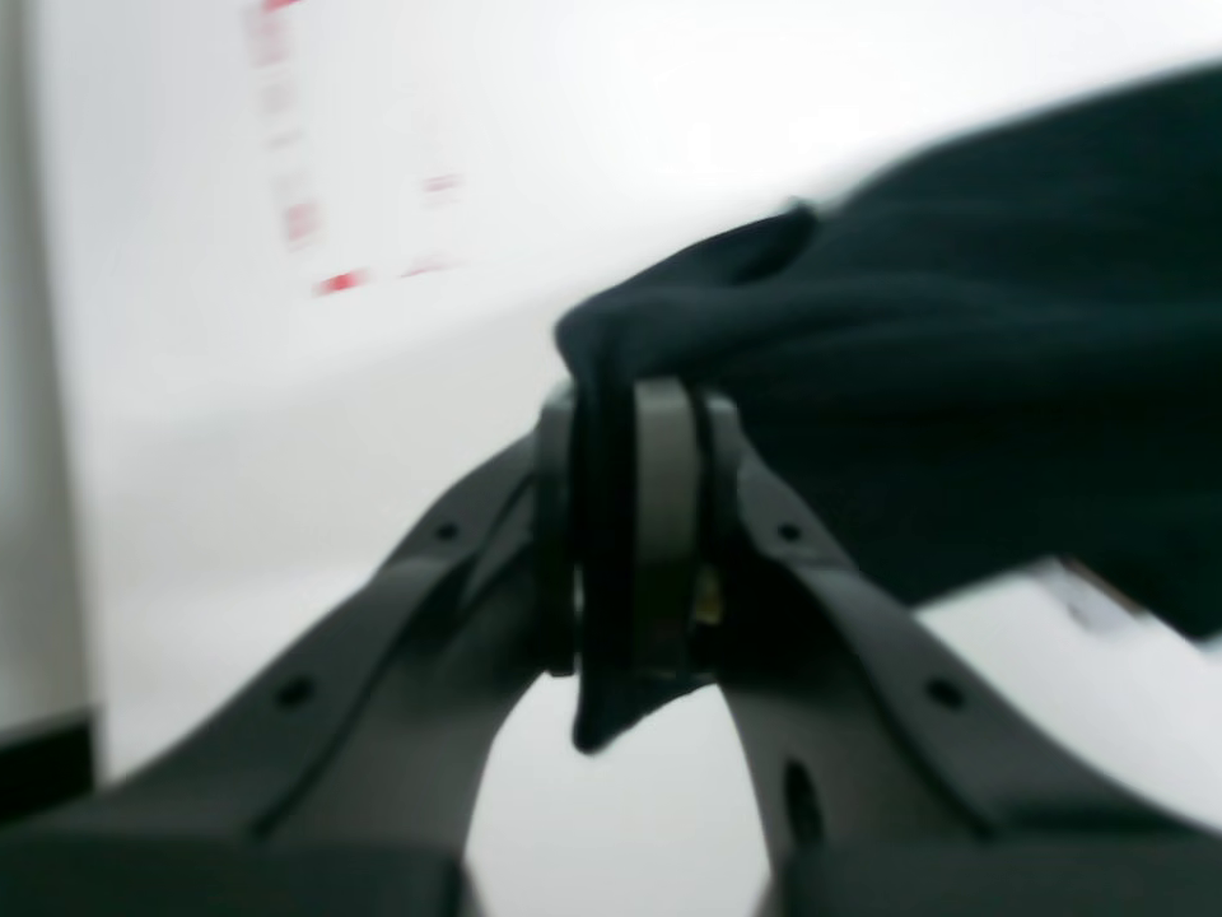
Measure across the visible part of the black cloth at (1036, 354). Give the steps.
True size: about 16.2 cm
Opposite edges: (977, 133), (1096, 572)
Apparent size = sqrt((1096 - 977)^2 + (572 - 133)^2) = 455 px
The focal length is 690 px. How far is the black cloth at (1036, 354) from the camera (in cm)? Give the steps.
Distance = focal length * true size / apparent size = 690 * 16.2 / 455 = 24.6 cm
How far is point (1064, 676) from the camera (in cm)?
24.9
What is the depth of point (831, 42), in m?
0.281
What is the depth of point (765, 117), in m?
0.287
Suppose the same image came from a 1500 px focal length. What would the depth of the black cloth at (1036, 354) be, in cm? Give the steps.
Distance = focal length * true size / apparent size = 1500 * 16.2 / 455 = 53.4 cm
